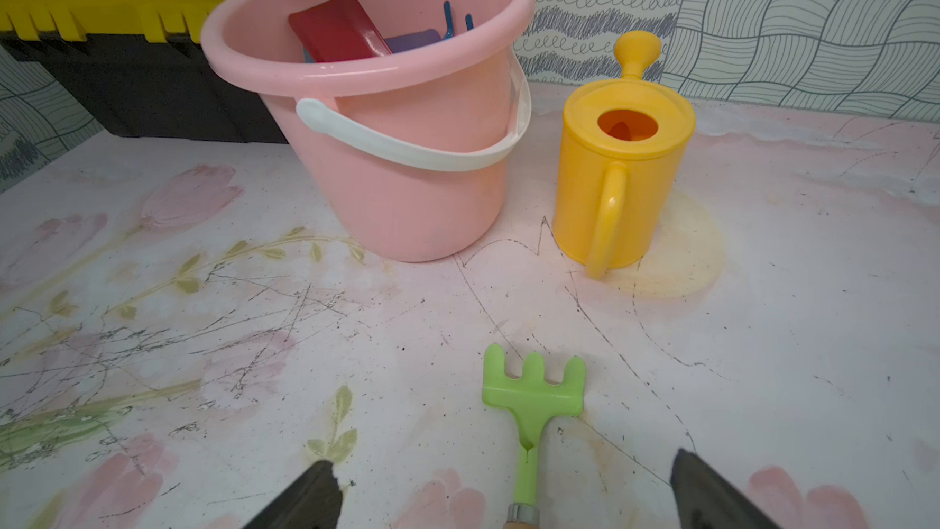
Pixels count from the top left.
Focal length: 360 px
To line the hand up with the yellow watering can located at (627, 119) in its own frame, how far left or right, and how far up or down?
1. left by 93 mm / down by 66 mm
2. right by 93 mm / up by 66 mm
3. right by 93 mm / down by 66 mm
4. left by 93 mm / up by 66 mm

2.

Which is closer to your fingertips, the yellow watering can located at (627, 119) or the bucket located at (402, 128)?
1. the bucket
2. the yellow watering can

1.

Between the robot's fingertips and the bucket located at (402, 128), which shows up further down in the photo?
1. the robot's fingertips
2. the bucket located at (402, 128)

1.

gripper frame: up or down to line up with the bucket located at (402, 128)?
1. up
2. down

1.

